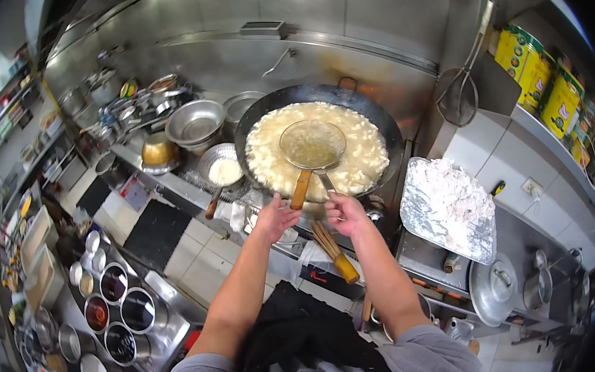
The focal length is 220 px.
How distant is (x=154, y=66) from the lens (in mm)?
1843

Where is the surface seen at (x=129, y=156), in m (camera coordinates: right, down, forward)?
(-1.185, -0.221, 1.228)

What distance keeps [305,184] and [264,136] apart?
1.122ft

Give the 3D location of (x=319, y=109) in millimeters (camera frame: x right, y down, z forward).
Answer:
(110, -373, 1031)

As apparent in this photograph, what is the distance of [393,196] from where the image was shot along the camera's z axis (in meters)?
1.023

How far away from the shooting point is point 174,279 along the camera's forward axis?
1501 millimetres

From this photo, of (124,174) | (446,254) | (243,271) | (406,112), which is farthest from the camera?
(124,174)

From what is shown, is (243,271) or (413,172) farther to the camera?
(413,172)

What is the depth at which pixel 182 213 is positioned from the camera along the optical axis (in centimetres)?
179.1

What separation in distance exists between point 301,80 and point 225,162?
75.1 cm

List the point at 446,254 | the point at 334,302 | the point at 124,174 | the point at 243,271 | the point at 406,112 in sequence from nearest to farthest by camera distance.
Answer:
1. the point at 243,271
2. the point at 446,254
3. the point at 406,112
4. the point at 334,302
5. the point at 124,174

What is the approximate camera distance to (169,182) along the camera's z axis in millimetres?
1034

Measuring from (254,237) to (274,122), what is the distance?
0.638 meters

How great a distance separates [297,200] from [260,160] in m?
0.290

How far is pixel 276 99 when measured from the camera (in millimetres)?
1024

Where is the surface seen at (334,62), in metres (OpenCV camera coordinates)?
(0.222, -0.702, 1.109)

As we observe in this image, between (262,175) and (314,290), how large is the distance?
3.363 ft

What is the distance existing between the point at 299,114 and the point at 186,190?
660 mm

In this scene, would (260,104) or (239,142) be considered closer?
(239,142)

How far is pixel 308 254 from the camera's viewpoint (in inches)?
31.58

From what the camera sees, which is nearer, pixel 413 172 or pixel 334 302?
pixel 413 172

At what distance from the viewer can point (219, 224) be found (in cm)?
121.6

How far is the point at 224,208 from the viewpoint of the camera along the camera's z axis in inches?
36.64
